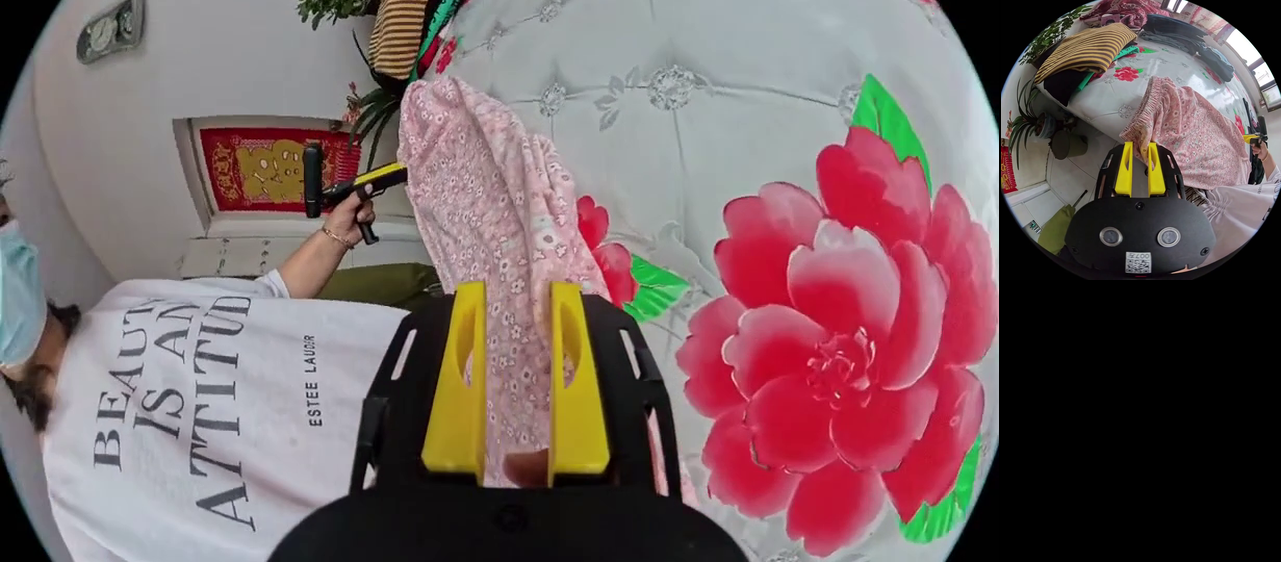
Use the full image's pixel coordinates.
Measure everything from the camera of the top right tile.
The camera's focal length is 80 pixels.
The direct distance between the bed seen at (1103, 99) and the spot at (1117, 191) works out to 26.1cm.
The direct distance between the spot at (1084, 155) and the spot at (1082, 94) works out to 121.8cm.
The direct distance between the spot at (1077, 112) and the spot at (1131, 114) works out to 20.7cm.
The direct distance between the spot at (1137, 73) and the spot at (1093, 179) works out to 144.3cm.
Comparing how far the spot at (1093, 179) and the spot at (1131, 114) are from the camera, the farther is the spot at (1093, 179).
